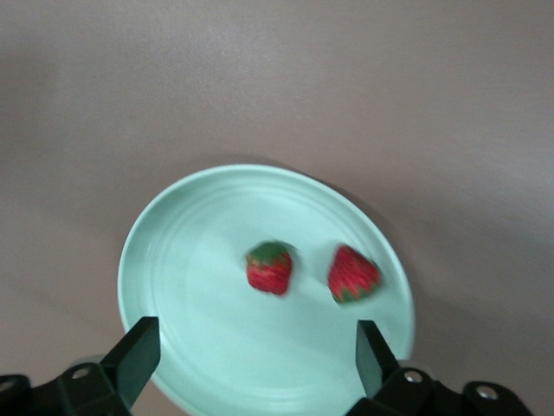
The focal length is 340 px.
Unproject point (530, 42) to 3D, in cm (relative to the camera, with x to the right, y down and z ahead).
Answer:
(13.4, -9.0, 17.8)

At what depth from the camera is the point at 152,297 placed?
250mm

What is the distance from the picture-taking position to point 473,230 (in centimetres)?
20.6

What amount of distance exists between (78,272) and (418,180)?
27.0 cm

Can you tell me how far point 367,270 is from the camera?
7.92 inches

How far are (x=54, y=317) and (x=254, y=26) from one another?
0.947 ft

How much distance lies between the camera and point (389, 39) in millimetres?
191

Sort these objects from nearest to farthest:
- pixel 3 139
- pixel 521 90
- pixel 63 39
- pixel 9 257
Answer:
1. pixel 521 90
2. pixel 63 39
3. pixel 3 139
4. pixel 9 257

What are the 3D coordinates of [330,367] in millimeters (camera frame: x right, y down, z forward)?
(36, 111, 238)

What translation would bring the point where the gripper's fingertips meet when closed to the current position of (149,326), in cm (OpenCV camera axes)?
(-4.4, -1.4, -2.5)

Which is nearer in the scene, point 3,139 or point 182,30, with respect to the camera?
point 182,30

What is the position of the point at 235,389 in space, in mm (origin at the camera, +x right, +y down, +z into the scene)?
(-34, 137, 257)

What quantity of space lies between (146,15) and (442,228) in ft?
0.765

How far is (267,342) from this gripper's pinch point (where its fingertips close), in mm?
90

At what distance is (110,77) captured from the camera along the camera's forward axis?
0.230 m

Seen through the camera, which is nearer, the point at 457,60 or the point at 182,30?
the point at 457,60

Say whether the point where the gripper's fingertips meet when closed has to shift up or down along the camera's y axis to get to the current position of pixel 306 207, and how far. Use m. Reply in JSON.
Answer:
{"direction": "up", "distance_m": 0.065}

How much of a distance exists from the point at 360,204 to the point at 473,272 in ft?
0.272

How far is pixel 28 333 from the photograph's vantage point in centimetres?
30.2

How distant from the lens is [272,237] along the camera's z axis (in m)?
0.229

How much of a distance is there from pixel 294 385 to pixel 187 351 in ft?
0.282

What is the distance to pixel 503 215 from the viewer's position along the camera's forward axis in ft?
0.657

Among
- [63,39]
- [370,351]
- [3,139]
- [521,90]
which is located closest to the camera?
[370,351]

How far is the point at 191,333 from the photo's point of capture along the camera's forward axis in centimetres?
25.8

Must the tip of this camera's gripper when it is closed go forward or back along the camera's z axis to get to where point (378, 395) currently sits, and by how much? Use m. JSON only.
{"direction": "back", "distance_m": 0.074}

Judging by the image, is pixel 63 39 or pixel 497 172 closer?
pixel 497 172

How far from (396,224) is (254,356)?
0.143m
